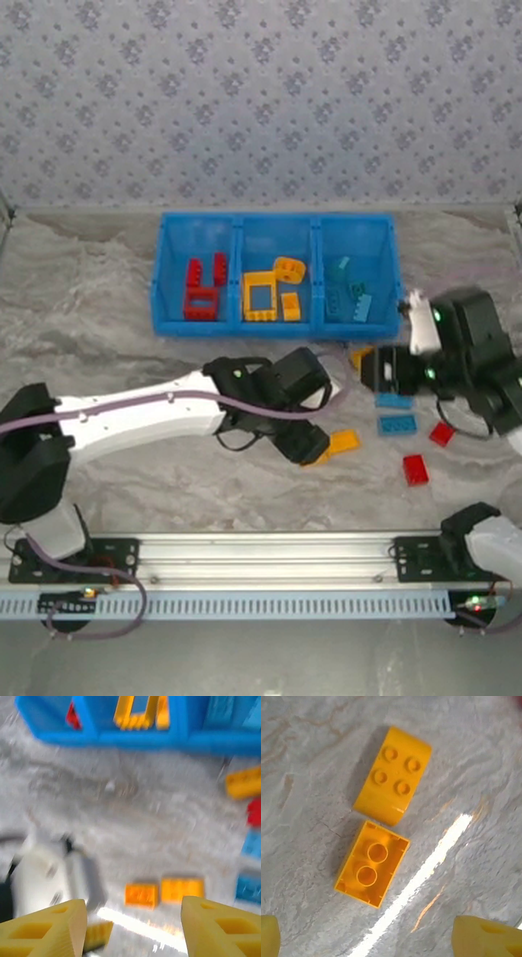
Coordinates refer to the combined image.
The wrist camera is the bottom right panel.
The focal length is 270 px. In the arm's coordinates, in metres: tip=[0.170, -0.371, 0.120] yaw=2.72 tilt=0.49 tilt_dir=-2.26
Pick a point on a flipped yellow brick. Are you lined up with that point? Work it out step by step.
Flipped yellow brick: at (372, 864)
Spot straight below the gripper: (349, 886)
Gap right in the picture ≈ 0.016 m
Gap up in the picture ≈ 0.014 m
Picture right, in the arm's axes = (cos(yaw), sin(yaw)) = (cos(2.72), sin(2.72)) = (-0.912, 0.409)
Picture up, in the arm's axes = (-sin(yaw), cos(yaw)) = (-0.409, -0.912)
Move = gap right * picture right + gap up * picture up = 0.016 * (-0.912, 0.409) + 0.014 * (-0.409, -0.912) = (-0.020, -0.006) m
New position = tip + move = (0.170, -0.371) + (-0.020, -0.006) = (0.150, -0.377) m
Length of the move = sqrt((-0.020)^2 + (-0.006)^2) = 0.021 m
Lined up (within 0.02 m)? 0.021 >= 0.02, so no
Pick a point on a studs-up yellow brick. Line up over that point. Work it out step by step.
Studs-up yellow brick: at (393, 775)
Spot straight below the gripper: (349, 886)
Gap right in the picture ≈ 0.029 m
Gap up in the picture ≈ 0.070 m
Picture right, in the arm's axes = (cos(yaw), sin(yaw)) = (cos(2.72), sin(2.72)) = (-0.912, 0.409)
Picture up, in the arm's axes = (-sin(yaw), cos(yaw)) = (-0.409, -0.912)
Move = gap right * picture right + gap up * picture up = 0.029 * (-0.912, 0.409) + 0.070 * (-0.409, -0.912) = (-0.055, -0.052) m
New position = tip + move = (0.170, -0.371) + (-0.055, -0.052) = (0.115, -0.423) m
Length of the move = sqrt((-0.055)^2 + (-0.052)^2) = 0.076 m
Lined up to begin with (within 0.02 m)? 0.076 >= 0.02, so no
